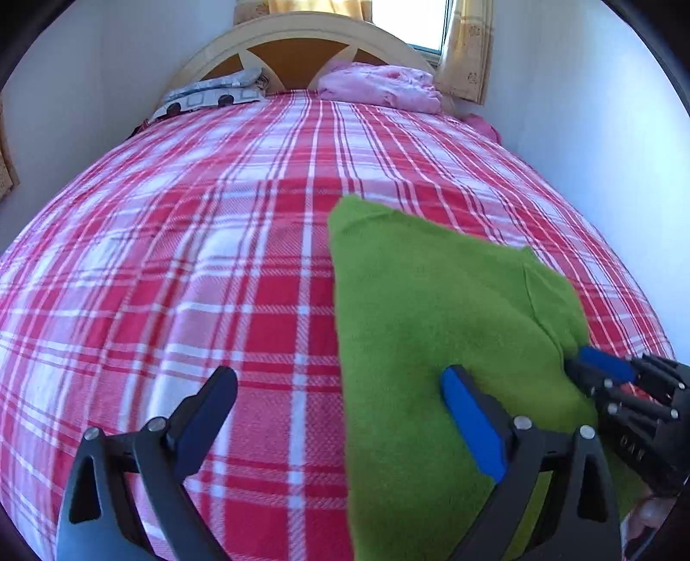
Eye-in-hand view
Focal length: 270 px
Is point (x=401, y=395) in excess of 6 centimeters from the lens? yes
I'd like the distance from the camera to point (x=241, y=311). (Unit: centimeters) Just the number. 17.9
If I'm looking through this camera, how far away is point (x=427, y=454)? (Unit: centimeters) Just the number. 9.1
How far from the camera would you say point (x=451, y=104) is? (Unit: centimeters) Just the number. 121.5
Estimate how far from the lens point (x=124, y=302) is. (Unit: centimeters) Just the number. 17.7
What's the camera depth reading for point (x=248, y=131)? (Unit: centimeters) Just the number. 51.1
